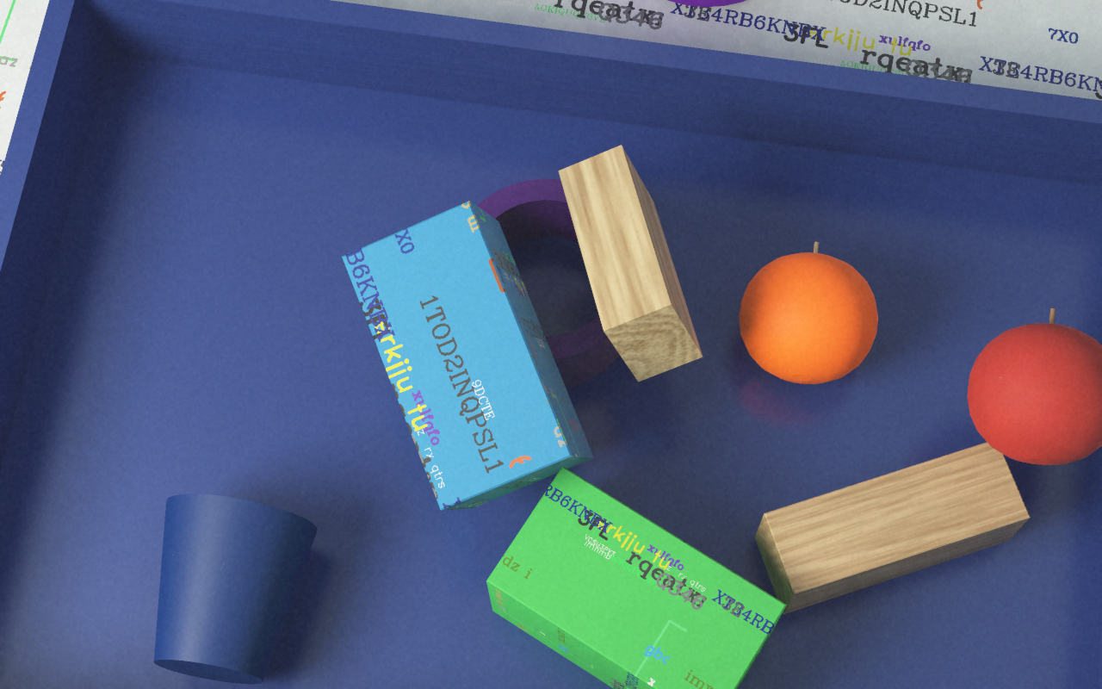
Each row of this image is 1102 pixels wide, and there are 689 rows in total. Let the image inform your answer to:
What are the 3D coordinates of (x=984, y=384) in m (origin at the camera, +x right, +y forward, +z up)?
(0.206, 0.865, -0.019)

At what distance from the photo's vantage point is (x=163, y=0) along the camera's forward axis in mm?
966

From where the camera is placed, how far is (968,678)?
2.994ft

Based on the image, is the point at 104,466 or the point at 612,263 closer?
the point at 612,263

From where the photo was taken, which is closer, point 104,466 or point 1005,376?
point 1005,376

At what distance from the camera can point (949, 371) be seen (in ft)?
3.173

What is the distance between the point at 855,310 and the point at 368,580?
283mm

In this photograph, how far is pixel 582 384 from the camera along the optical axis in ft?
3.173

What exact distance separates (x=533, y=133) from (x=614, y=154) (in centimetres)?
12.9

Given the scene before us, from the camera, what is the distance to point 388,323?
85.6 cm

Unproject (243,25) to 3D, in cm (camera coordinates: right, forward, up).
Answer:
(-16.5, 97.8, 17.1)

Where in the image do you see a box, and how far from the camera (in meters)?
(628, 595), 0.855 meters

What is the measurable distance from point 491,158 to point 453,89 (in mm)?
44

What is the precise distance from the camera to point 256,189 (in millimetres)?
1007

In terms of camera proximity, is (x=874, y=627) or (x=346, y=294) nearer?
(x=874, y=627)

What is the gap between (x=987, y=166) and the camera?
3.280 ft

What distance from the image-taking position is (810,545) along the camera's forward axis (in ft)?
2.902

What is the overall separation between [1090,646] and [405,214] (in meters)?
0.425
